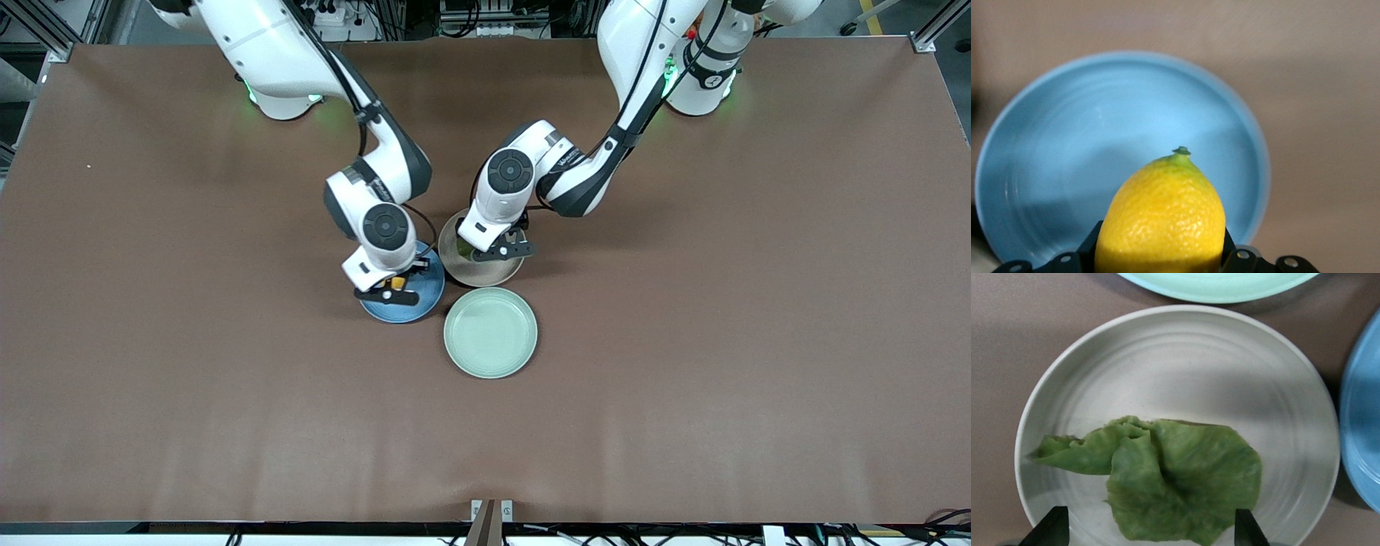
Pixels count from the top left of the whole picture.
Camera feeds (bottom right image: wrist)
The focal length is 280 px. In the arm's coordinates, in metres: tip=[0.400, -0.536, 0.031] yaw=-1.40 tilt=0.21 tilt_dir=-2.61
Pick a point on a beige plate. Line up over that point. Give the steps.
Beige plate: at (1175, 347)
Where the gripper would land: (1151, 502)
Gap right in the image ≈ 0.017 m
Gap up in the image ≈ 0.098 m
Image right, in the arm's axes = (cos(yaw), sin(yaw)) = (cos(-1.40), sin(-1.40)) = (0.170, -0.985)
Image up, in the arm's axes = (-sin(yaw), cos(yaw)) = (0.985, 0.170)
Move = gap right * image right + gap up * image up = 0.017 * (0.170, -0.985) + 0.098 * (0.985, 0.170) = (0.099, 0.000) m
New position = tip + move = (0.400, -0.536) + (0.099, 0.000) = (0.499, -0.536) m
Distance to move = sqrt(0.099^2 + 0.000^2) = 0.099 m
Lined up before moving (within 0.02 m)? 0.099 >= 0.02, so no
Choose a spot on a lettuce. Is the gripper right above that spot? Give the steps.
Lettuce: at (1175, 482)
Where the gripper would land: (1151, 502)
Gap right in the image ≈ 0.015 m
Gap up in the image ≈ 0.012 m
Image right, in the arm's axes = (cos(yaw), sin(yaw)) = (cos(-1.40), sin(-1.40)) = (0.170, -0.985)
Image up, in the arm's axes = (-sin(yaw), cos(yaw)) = (0.985, 0.170)
Move = gap right * image right + gap up * image up = 0.015 * (0.170, -0.985) + 0.012 * (0.985, 0.170) = (0.014, -0.013) m
New position = tip + move = (0.400, -0.536) + (0.014, -0.013) = (0.414, -0.549) m
Distance to move = sqrt(0.014^2 + (-0.013)^2) = 0.019 m
Lined up (within 0.02 m)? 0.019 < 0.02, so yes
